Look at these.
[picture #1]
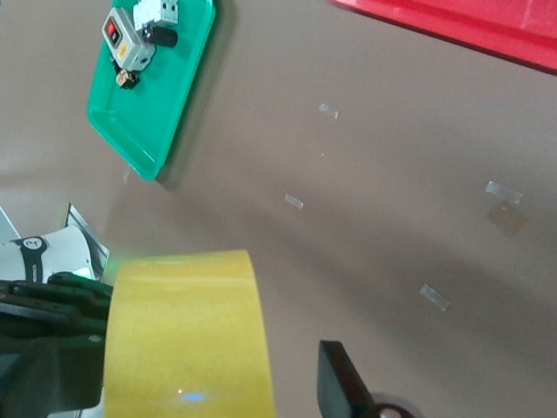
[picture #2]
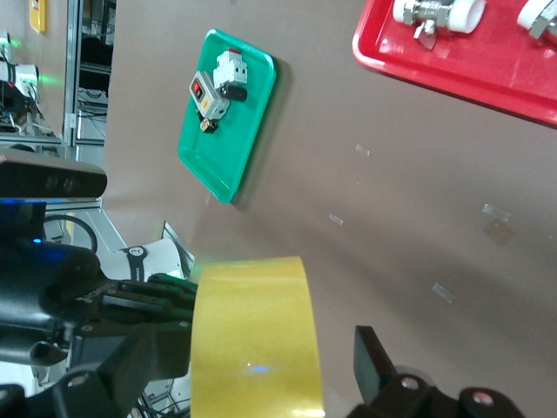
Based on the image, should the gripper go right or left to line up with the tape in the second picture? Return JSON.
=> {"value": "right"}
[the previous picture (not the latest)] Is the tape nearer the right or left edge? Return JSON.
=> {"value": "right"}
